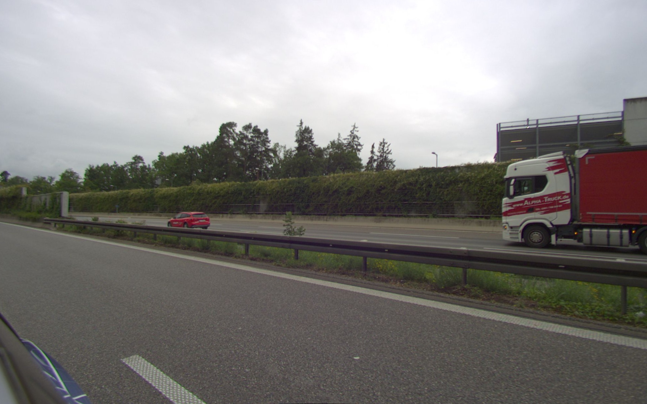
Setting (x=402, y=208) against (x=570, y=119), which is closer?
(x=402, y=208)

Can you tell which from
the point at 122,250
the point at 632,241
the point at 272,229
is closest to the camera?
the point at 122,250

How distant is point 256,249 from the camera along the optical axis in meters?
10.6

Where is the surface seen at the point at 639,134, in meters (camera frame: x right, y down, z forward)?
(39.41, -7.95, 41.24)

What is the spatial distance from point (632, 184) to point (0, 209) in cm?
6323

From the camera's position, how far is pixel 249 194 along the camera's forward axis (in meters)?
43.0

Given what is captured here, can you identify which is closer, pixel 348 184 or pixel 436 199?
pixel 436 199

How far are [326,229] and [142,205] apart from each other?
45.8 m

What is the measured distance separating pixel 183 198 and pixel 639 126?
62.8 meters

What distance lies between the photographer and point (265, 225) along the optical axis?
3725 centimetres

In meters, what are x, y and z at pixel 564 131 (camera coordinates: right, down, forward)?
(33.64, -9.25, 45.92)

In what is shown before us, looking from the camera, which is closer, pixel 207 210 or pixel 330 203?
pixel 330 203

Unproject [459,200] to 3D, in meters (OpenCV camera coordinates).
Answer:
(10.96, -0.05, 26.09)

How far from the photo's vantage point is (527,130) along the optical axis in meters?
47.0

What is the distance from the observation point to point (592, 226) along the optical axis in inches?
540

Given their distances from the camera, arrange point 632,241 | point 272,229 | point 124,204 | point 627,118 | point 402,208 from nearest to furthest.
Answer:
point 632,241 < point 402,208 < point 272,229 < point 627,118 < point 124,204

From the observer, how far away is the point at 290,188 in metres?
38.2

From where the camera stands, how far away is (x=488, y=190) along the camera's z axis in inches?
960

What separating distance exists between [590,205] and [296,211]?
28.1m

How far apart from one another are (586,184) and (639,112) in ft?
136

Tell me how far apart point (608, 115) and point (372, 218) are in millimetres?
36341

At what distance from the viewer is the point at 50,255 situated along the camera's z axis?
11.1 m

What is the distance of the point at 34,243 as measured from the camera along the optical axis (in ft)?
50.0
